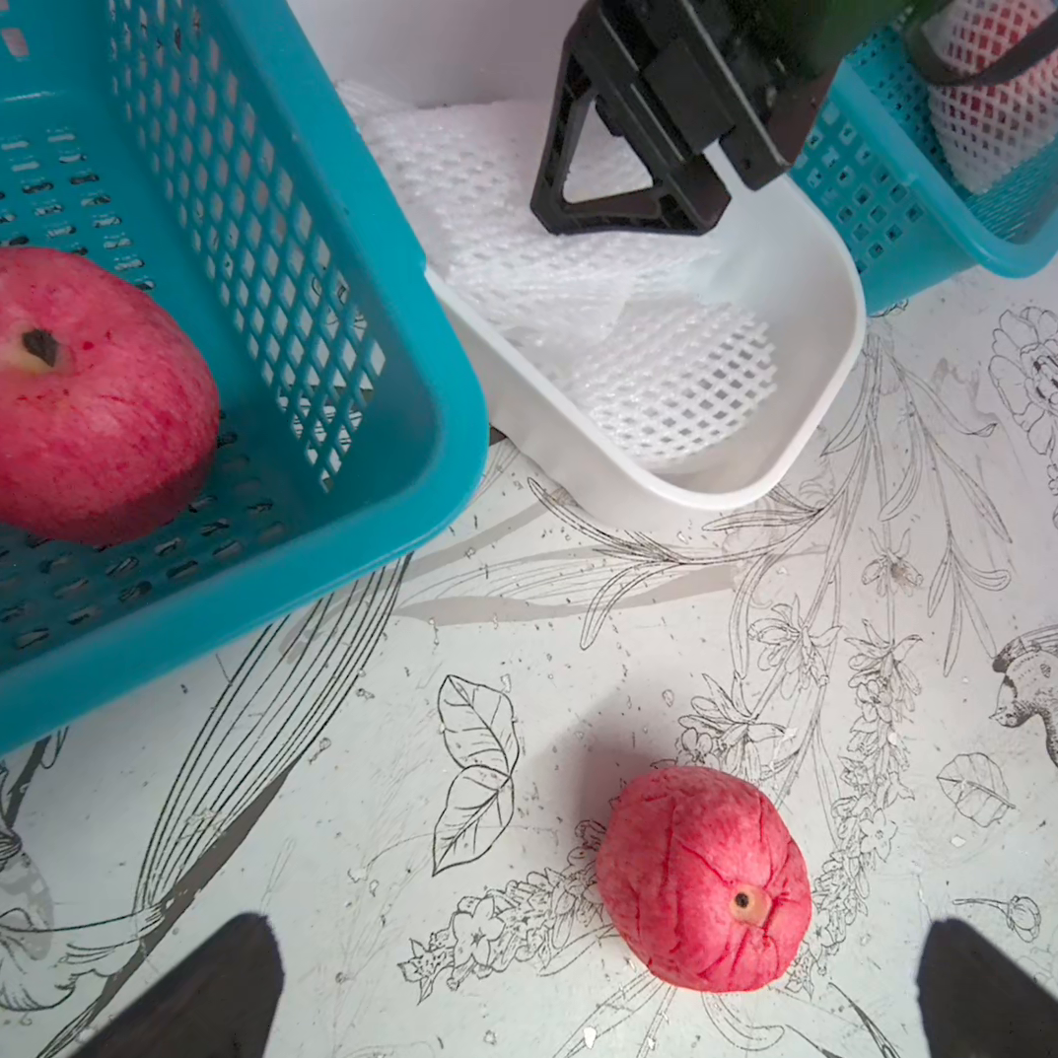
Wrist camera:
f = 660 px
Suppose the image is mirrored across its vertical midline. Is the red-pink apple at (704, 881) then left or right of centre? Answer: left
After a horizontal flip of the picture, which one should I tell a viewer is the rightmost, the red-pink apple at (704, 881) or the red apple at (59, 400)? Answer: the red apple
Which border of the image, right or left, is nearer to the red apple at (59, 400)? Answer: left
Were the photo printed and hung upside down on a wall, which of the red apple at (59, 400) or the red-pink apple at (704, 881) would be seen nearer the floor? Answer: the red apple
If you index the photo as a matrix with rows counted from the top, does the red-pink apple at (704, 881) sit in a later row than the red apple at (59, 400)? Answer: yes
